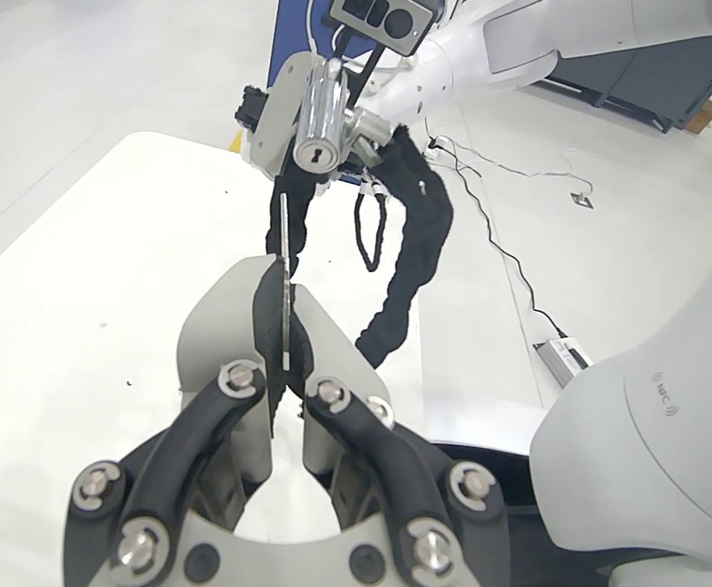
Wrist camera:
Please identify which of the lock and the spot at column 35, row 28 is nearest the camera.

Comparing the lock and the spot at column 35, row 28, the smaller distance from the camera belongs to the lock.

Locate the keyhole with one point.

column 315, row 160

